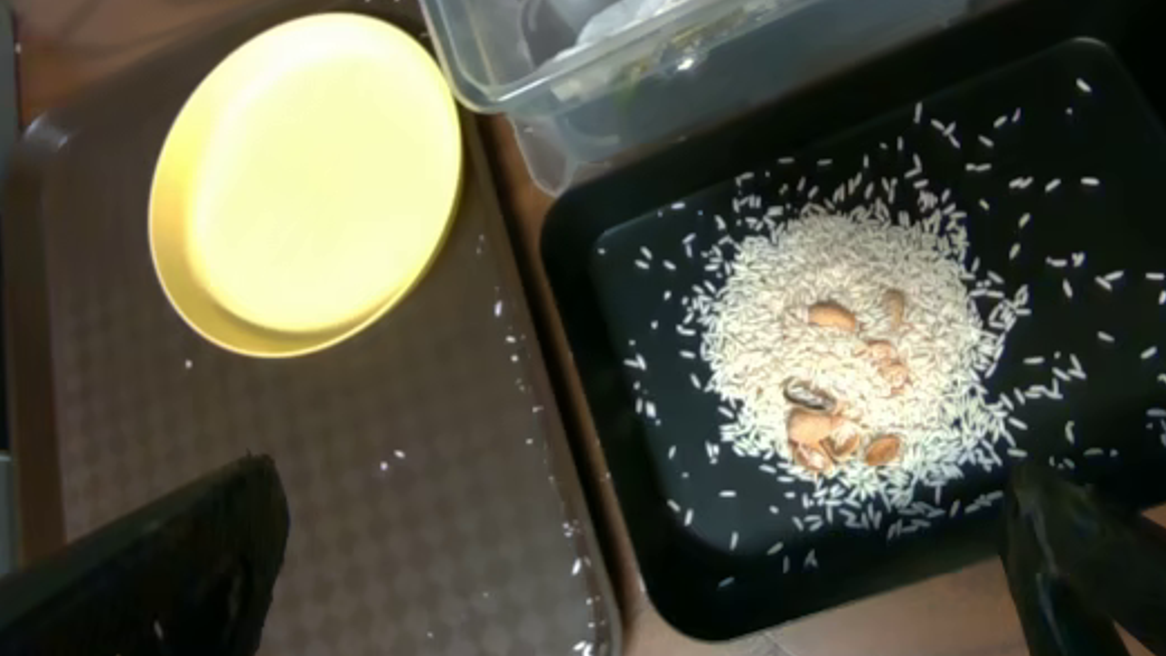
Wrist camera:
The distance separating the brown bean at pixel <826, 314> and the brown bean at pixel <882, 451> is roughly six centimetres.
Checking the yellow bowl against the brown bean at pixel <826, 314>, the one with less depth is the brown bean.
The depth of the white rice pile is thirty-one centimetres.
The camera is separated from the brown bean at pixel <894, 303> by thirty centimetres.
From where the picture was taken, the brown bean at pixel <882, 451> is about twenty-nine centimetres away.
